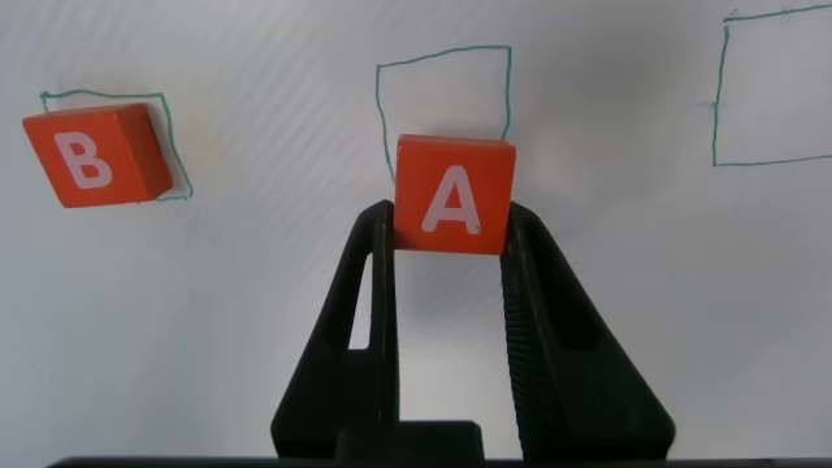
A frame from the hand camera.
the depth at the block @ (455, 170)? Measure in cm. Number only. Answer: 10.7
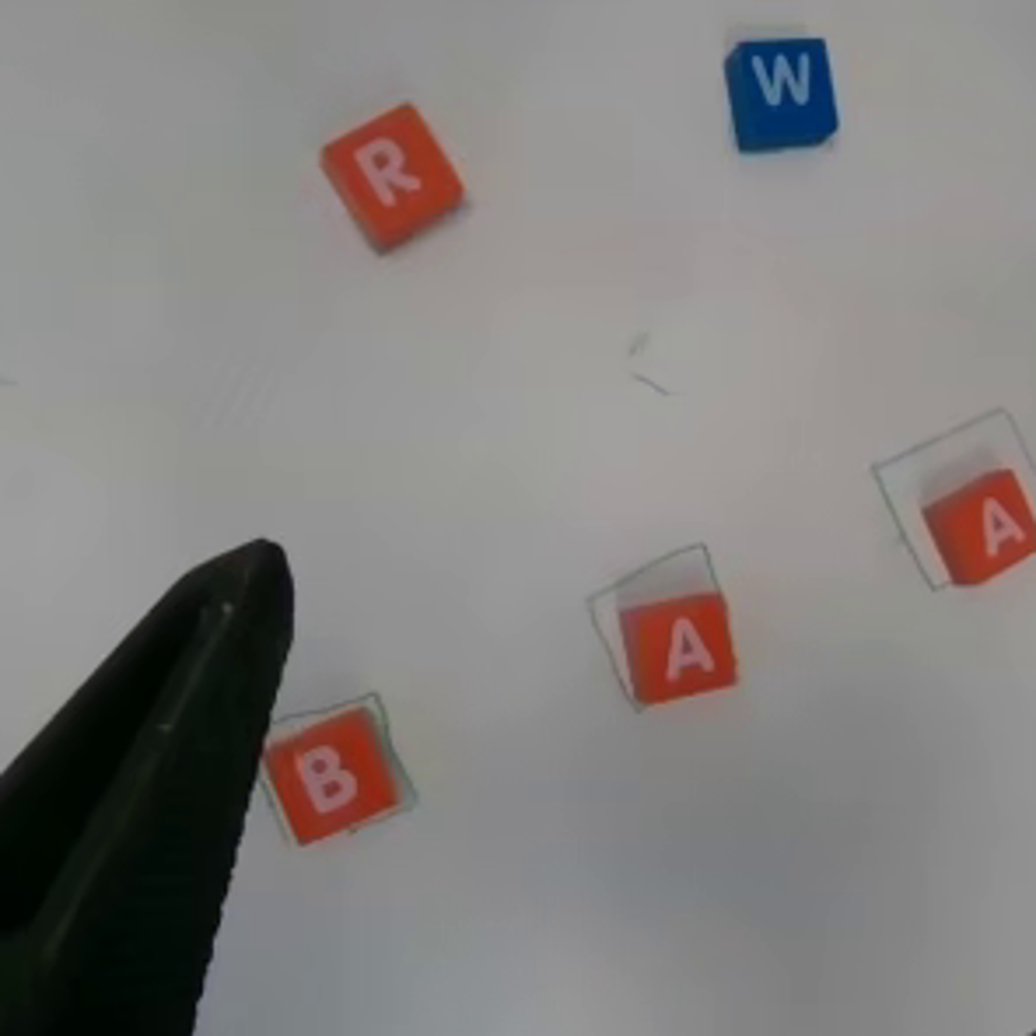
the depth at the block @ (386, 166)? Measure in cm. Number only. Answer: 31.8
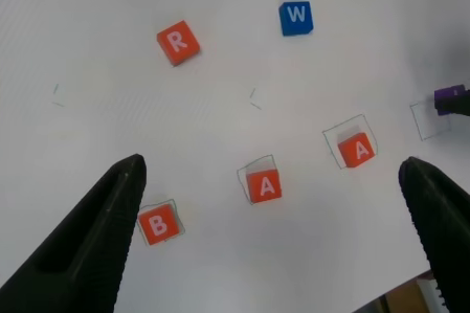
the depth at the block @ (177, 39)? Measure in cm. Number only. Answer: 31.3
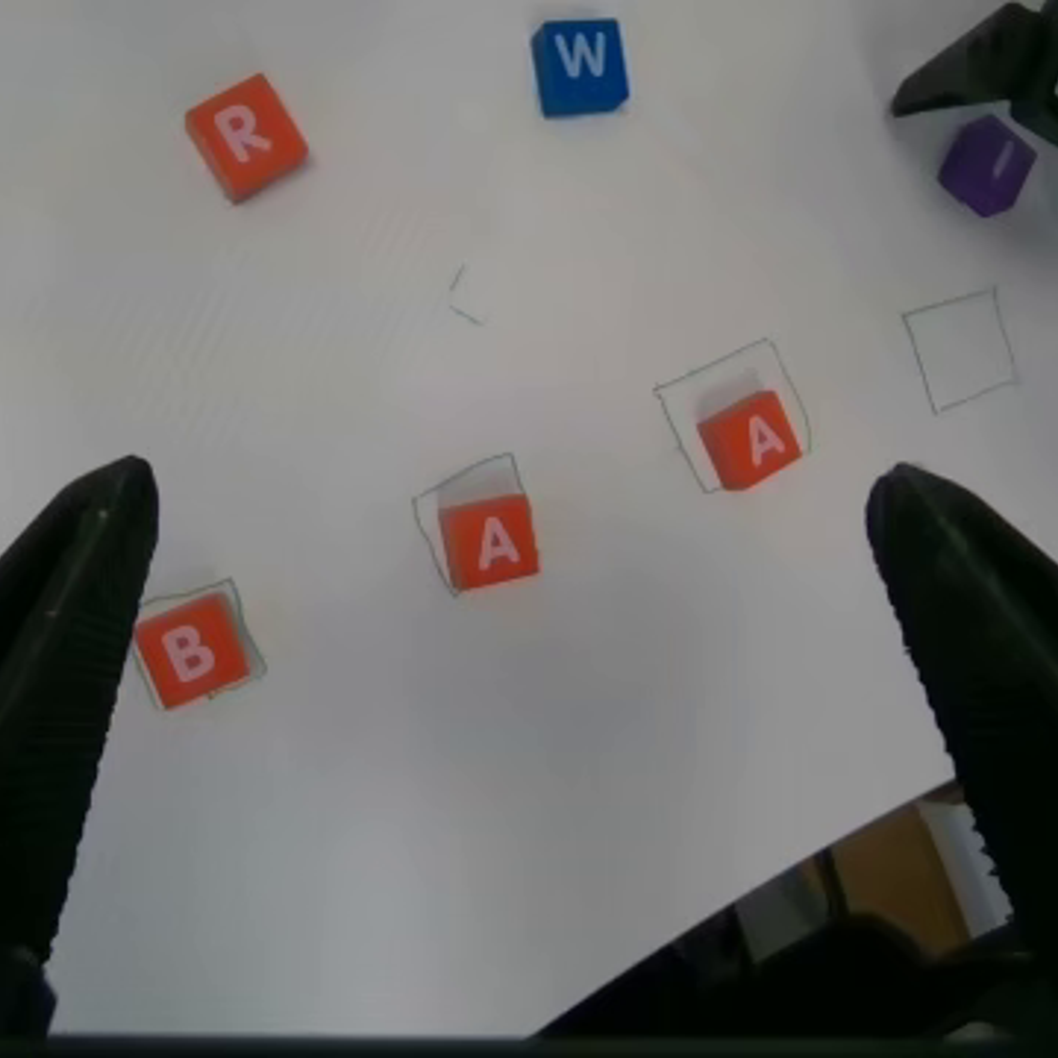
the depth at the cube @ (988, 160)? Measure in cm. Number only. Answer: 39.4
